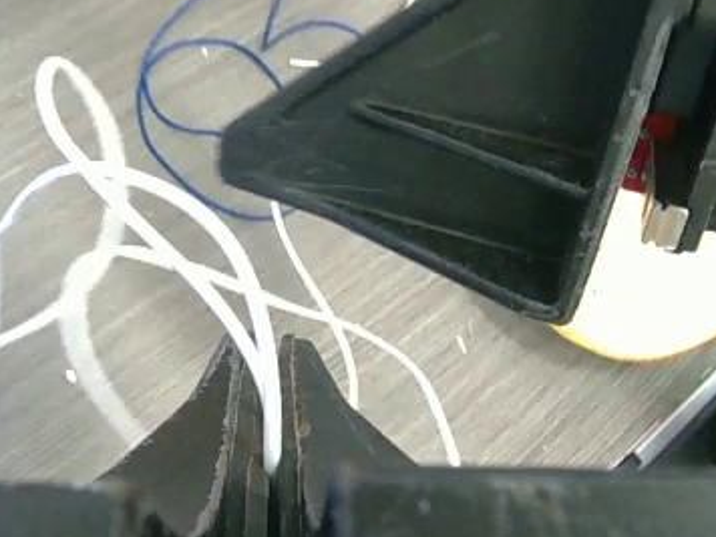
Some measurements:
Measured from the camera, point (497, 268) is 14.9 centimetres away.
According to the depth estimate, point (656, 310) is 41.3 centimetres from the camera.
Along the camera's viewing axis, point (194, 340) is 35.0 centimetres out.
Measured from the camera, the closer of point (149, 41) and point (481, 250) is point (481, 250).
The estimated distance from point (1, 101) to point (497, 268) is 28.4 centimetres.
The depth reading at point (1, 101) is 34.7 centimetres.
